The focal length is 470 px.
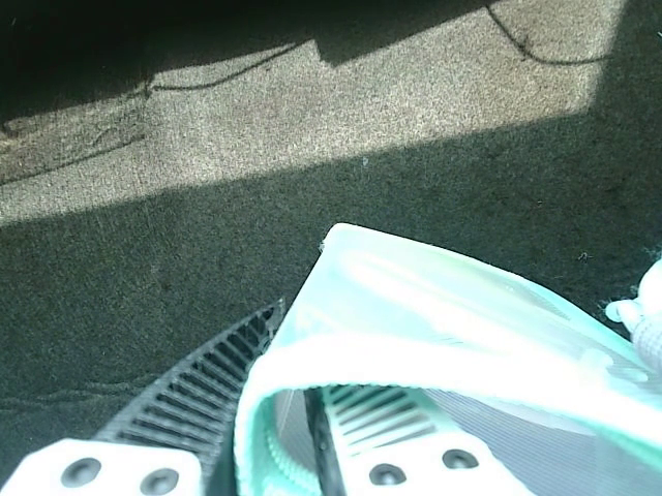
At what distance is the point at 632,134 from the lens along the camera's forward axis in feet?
0.75

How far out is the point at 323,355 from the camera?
96 millimetres

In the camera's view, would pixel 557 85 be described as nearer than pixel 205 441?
No

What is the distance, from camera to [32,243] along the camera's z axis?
10.90 inches

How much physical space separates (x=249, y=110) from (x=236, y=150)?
0.90 inches

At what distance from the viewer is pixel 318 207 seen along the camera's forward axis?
0.830ft

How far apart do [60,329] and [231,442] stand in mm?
232

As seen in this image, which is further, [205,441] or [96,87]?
[96,87]

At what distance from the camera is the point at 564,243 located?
9.39 inches

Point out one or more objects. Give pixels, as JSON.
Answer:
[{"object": "mint-green mesh pouch", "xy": [445, 321]}, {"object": "thin cable", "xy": [527, 51]}]

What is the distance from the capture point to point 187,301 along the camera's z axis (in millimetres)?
266

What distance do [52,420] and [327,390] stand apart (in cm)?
26.0

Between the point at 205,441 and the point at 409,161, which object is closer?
the point at 205,441

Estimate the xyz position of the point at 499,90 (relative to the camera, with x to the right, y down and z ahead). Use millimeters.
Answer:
(88, -76, 235)

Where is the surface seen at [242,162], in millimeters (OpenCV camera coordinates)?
(-45, -44, 256)

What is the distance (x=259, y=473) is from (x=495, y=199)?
18.7 centimetres

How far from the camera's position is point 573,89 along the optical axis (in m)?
0.23

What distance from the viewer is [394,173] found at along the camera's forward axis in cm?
24.6
